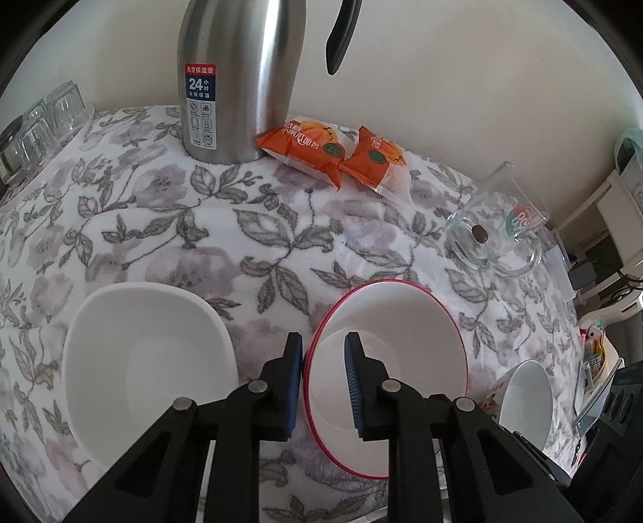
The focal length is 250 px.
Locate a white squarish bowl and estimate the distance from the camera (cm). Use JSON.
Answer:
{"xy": [148, 362], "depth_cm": 13.9}

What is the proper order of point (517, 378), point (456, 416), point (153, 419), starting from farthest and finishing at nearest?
point (517, 378)
point (153, 419)
point (456, 416)

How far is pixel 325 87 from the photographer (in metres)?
0.28

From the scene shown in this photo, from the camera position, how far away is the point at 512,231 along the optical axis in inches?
7.48

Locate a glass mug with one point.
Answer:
(494, 233)

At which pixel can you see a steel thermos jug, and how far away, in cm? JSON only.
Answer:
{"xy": [237, 81], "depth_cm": 15.3}

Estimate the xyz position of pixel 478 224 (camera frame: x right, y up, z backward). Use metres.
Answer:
(0.169, 0.056, -0.221)

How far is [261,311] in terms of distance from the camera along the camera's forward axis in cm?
17.7

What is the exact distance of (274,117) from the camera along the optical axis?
21.2 cm

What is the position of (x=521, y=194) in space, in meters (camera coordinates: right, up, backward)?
(0.189, 0.077, -0.165)

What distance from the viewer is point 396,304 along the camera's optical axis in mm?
158

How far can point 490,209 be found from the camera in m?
0.20

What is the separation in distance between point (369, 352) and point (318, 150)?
191mm

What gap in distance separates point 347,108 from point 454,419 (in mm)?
386

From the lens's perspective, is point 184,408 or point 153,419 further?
point 153,419

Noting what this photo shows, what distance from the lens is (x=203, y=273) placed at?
177mm

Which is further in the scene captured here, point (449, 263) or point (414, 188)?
point (414, 188)

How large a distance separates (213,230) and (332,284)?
0.11m

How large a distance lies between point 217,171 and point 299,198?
9.4 cm

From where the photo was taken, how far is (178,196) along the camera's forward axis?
0.20 m
